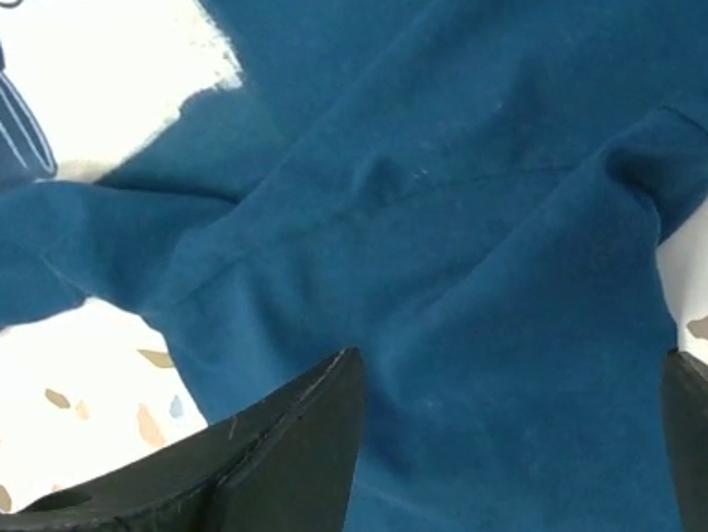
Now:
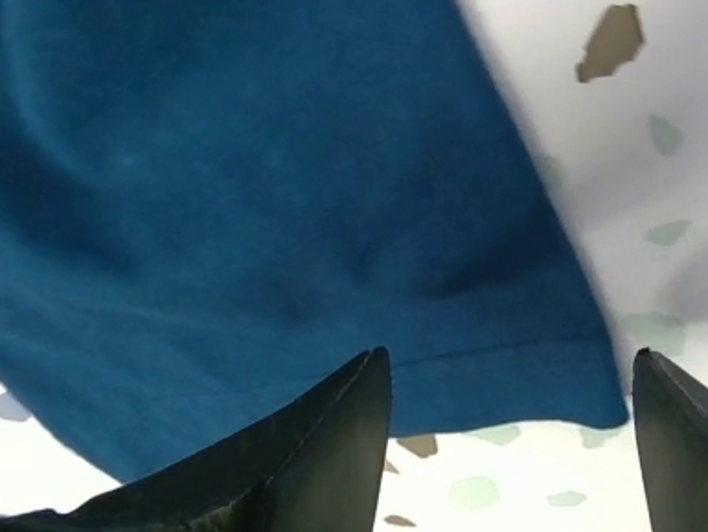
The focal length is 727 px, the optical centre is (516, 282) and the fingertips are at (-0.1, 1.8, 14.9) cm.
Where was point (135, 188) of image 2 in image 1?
[427, 422]
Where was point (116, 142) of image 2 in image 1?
[432, 393]
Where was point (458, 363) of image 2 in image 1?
out of view
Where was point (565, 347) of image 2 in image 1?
out of view
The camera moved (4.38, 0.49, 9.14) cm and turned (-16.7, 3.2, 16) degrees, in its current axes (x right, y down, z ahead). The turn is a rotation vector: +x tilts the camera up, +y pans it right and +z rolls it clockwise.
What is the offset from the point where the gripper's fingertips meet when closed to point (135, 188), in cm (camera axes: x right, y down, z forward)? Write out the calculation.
Same point in image 1: (427, 422)
Lens distortion: small
Corrected for the turn = (427, 422) rotated by (16.7, -3.2, -16) degrees = (400, 236)
Disparity in x = 400 - 135 = 265 px
Pixels from centre = 400 - 516 = -116 px
Depth = (focal length * move right - pixels from centre * move ahead) / disparity = (727 * 4.38 - (-116) * 9.14) / 265 = (3184.26 - (-1060.24)) / 265 = 4244.5 / 265 = 16.0 cm
Right of the camera = (x - centre x) * depth / focal length = (135 - 516) * 16.0 / 727 = -8.4 cm
Down from the camera = (y - centre y) * depth / focal length = (188 - 282) * 16.0 / 727 = -2.1 cm
Offset = (right, down, depth) - fingertips = (-8.4, -2.1, 16.0) - (-0.1, 1.8, 14.9) = (-8.3, -3.9, 1.1) cm
Between the fingers? no
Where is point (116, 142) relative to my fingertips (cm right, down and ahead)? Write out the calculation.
Same point in image 1: (432, 393)
Lens distortion: small
Corrected for the turn = (432, 393) rotated by (16.7, -3.2, -16) degrees = (396, 207)
Disparity in x = 396 - 116 = 280 px
Pixels from centre = 396 - 516 = -120 px
Depth = (focal length * move right - pixels from centre * move ahead) / disparity = (727 * 4.38 - (-120) * 9.14) / 280 = (3184.26 - (-1096.8)) / 280 = 4281.06 / 280 = 15.3 cm
Right of the camera = (x - centre x) * depth / focal length = (116 - 516) * 15.3 / 727 = -8.4 cm
Down from the camera = (y - centre y) * depth / focal length = (142 - 282) * 15.3 / 727 = -2.9 cm
Offset = (right, down, depth) - fingertips = (-8.4, -2.9, 15.3) - (-0.1, 1.8, 14.9) = (-8.3, -4.7, 0.4) cm
Between the fingers? no
